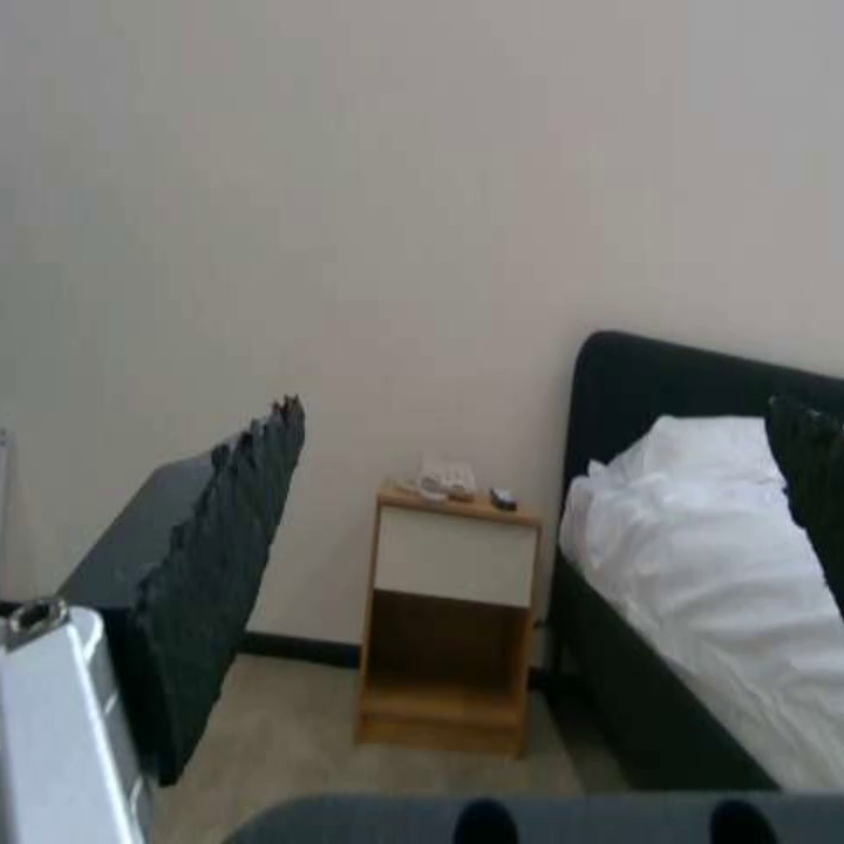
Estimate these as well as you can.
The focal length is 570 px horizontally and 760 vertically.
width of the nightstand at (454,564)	40.5 centimeters
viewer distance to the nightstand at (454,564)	133.9 centimeters
